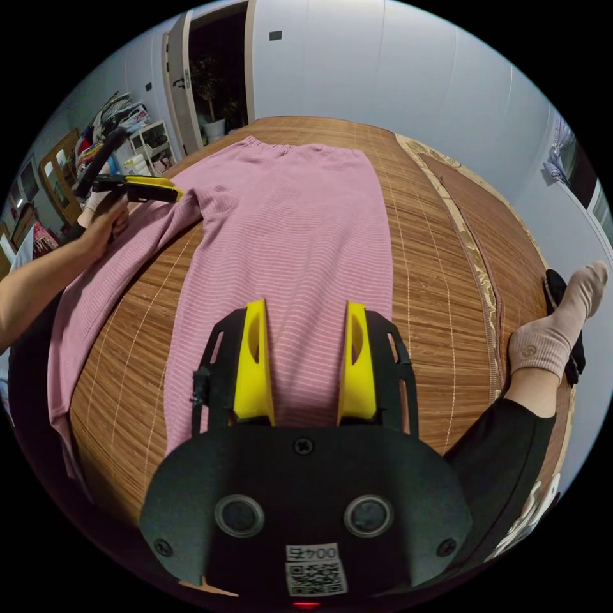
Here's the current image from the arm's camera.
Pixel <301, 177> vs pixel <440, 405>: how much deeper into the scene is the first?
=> 13.6 centimeters
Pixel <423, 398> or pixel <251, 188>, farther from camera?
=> pixel <251, 188>
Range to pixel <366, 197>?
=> 26.3 centimeters
